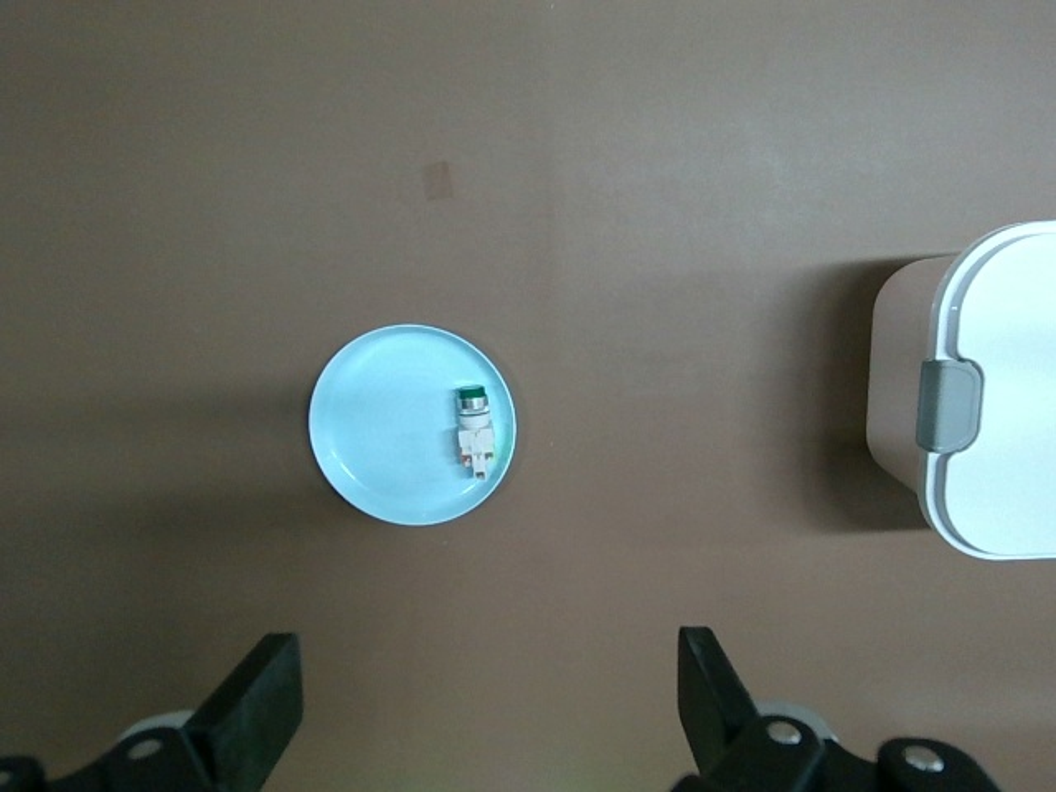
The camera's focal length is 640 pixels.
The grey latch at pixel (951,383) to the light blue plate at pixel (383,419), how far? No need to be exact. 45 centimeters
Tell me the distance from the camera to the light blue plate. No need to be exact. 58 centimeters
What is the true length of the grey latch, not its size in pixels? No need to be exact. 6 centimeters
